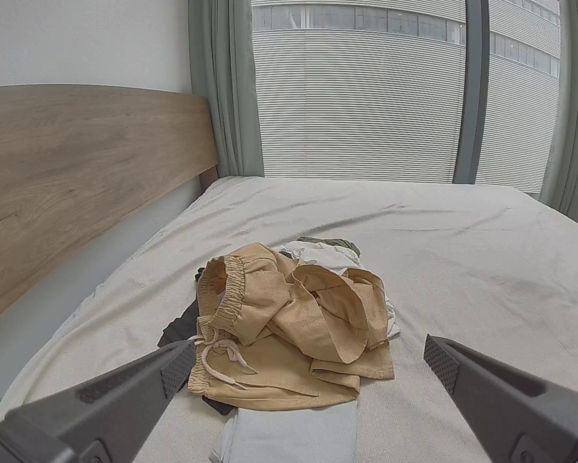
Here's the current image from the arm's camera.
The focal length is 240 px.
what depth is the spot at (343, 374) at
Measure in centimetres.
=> about 32.3 centimetres
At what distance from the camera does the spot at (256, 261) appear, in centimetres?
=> about 38.6 centimetres
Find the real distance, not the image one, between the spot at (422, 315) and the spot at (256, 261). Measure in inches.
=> about 13.6 inches
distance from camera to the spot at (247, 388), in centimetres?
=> about 29.6 centimetres
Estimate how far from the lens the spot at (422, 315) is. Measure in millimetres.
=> about 438 millimetres
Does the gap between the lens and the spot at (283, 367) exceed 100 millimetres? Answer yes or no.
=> yes
